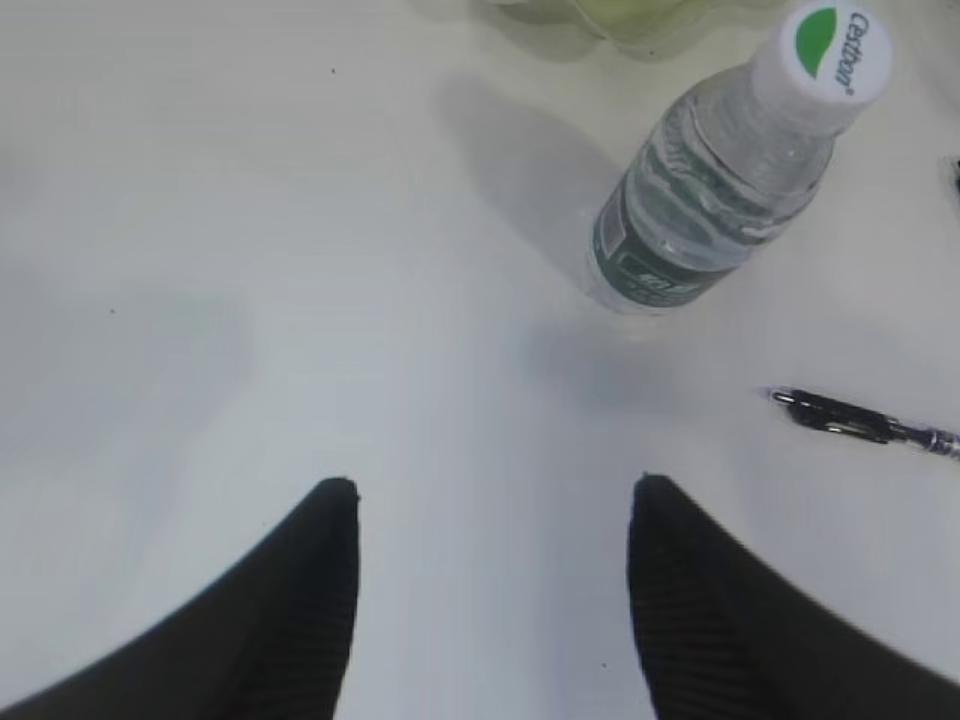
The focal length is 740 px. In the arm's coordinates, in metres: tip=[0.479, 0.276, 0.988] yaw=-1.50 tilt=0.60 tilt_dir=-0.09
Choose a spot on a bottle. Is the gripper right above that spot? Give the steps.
Bottle: pixel (735, 158)
Where the gripper would land: (433, 511)
Offset right in the picture ≈ 0.082 m
Offset up in the picture ≈ 0.107 m
Picture right, in the arm's axes = (cos(yaw), sin(yaw)) = (cos(-1.50), sin(-1.50)) = (0.071, -0.997)
Picture up, in the arm's axes = (-sin(yaw), cos(yaw)) = (0.997, 0.071)
Move = offset right × picture right + offset up × picture up = 0.082 × (0.071, -0.997) + 0.107 × (0.997, 0.071) = (0.113, -0.074) m
Target = tip + move = (0.479, 0.276) + (0.113, -0.074) = (0.592, 0.202) m
Distance to move = √(0.113² + (-0.074)²) = 0.135 m
Lined up (within 0.02 m)? 0.135 ≥ 0.02, so no
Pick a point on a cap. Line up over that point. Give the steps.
Cap: pixel (821, 68)
Where the gripper would land: (433, 511)
Offset right in the picture ≈ 0.086 m
Offset up in the picture ≈ 0.113 m
Picture right, in the arm's axes = (cos(yaw), sin(yaw)) = (cos(-1.50), sin(-1.50)) = (0.071, -0.997)
Picture up, in the arm's axes = (-sin(yaw), cos(yaw)) = (0.997, 0.071)
Move = offset right × picture right + offset up × picture up = 0.086 × (0.071, -0.997) + 0.113 × (0.997, 0.071) = (0.119, -0.078) m
Target = tip + move = (0.479, 0.276) + (0.119, -0.078) = (0.598, 0.198) m
Distance to move = √(0.119² + (-0.078)²) = 0.142 m
Already lined up (within 0.02 m)? 0.142 ≥ 0.02, so no
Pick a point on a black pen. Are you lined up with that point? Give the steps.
Black pen: pixel (812, 411)
Where the gripper would land: (433, 511)
Offset right in the picture ≈ 0.174 m
Offset up in the picture ≈ 0.048 m
Picture right, in the arm's axes = (cos(yaw), sin(yaw)) = (cos(-1.50), sin(-1.50)) = (0.071, -0.997)
Picture up, in the arm's axes = (-sin(yaw), cos(yaw)) = (0.997, 0.071)
Move = offset right × picture right + offset up × picture up = 0.174 × (0.071, -0.997) + 0.048 × (0.997, 0.071) = (0.060, -0.170) m
Target = tip + move = (0.479, 0.276) + (0.060, -0.170) = (0.539, 0.106) m
Distance to move = √(0.060² + (-0.170)²) = 0.180 m
Lined up (within 0.02 m)? 0.180 ≥ 0.02, so no
